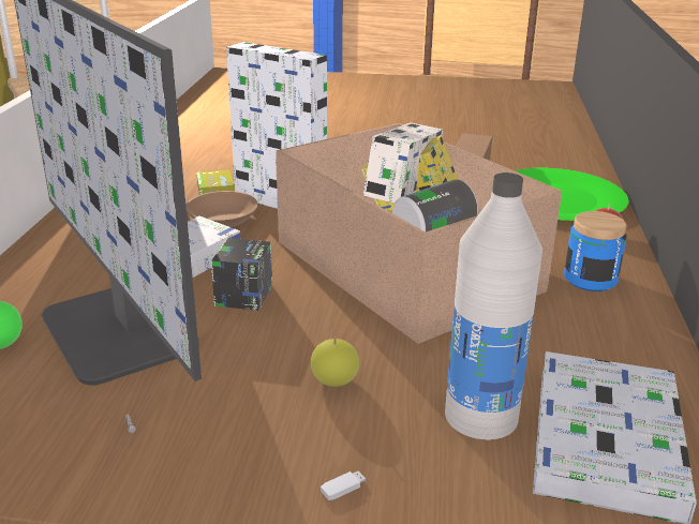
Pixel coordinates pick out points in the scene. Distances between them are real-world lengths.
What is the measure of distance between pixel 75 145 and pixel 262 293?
1.117ft

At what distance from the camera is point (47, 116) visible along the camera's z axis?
112.8 centimetres

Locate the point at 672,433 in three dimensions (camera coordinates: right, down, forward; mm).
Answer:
(362, 192, 890)

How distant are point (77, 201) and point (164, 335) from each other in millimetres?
315

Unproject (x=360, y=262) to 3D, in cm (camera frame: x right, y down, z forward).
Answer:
(1.7, 0.0, 116.2)

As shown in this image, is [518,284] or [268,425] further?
[268,425]

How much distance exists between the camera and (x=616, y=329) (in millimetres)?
1136

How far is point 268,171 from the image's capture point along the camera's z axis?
1.47 m

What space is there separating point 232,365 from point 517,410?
374mm

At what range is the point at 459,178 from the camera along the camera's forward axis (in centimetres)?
131.8

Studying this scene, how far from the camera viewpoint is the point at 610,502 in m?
0.83

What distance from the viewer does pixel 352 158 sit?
4.533 ft

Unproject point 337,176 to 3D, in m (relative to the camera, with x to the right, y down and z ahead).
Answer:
(-0.022, -0.152, 1.378)

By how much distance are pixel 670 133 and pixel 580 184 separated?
1.028 ft

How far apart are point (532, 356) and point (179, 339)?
1.601 ft

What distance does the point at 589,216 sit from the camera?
4.018ft

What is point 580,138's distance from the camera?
73.56 inches

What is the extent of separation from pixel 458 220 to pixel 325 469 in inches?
17.48

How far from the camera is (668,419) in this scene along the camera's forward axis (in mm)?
911

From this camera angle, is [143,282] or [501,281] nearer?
[501,281]
